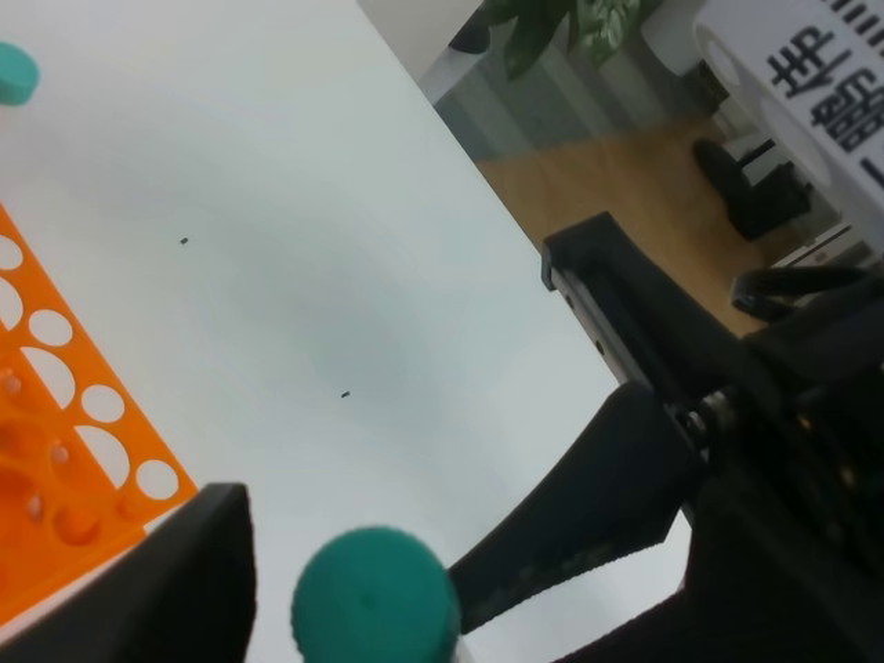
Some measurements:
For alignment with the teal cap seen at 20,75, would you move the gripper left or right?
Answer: For the teal cap seen at 20,75, it's left.
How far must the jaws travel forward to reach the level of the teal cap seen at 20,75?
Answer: Still 20.2 cm.
